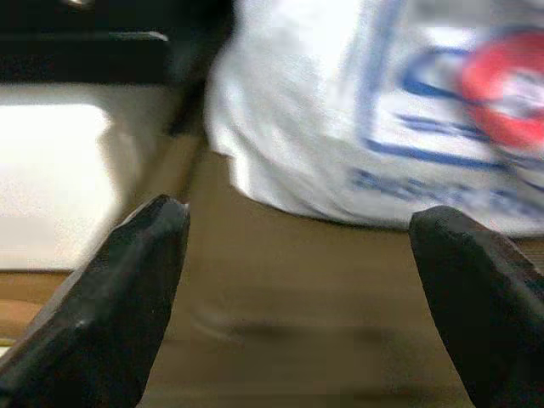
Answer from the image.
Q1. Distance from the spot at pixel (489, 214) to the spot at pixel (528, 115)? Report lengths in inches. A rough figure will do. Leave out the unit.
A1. 2

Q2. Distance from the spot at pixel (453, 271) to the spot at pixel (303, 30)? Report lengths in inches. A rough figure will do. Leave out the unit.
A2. 6

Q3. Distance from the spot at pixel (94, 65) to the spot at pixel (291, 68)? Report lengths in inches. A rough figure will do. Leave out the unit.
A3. 5

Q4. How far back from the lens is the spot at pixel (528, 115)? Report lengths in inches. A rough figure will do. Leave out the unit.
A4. 6

